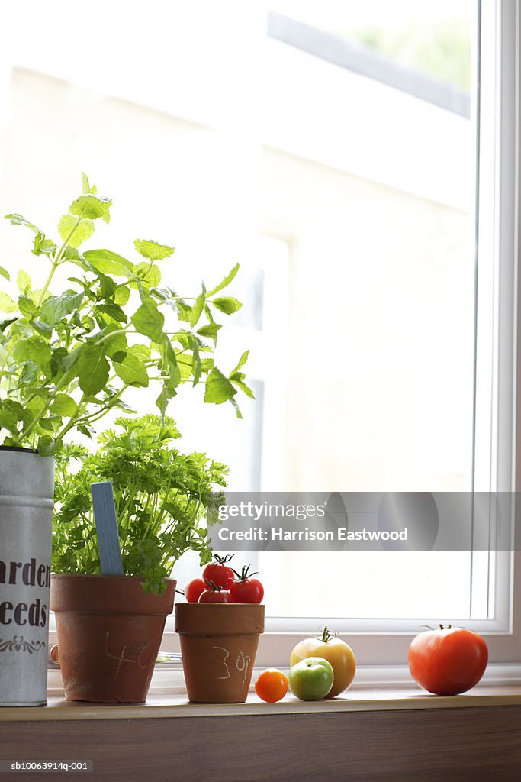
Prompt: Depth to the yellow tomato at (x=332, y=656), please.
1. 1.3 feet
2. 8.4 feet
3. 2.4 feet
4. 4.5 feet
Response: 4.

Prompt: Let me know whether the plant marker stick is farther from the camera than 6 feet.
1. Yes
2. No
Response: 2.

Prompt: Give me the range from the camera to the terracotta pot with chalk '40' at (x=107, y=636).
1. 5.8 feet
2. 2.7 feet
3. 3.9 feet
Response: 3.

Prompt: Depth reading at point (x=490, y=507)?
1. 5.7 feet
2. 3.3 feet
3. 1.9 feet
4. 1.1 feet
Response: 1.

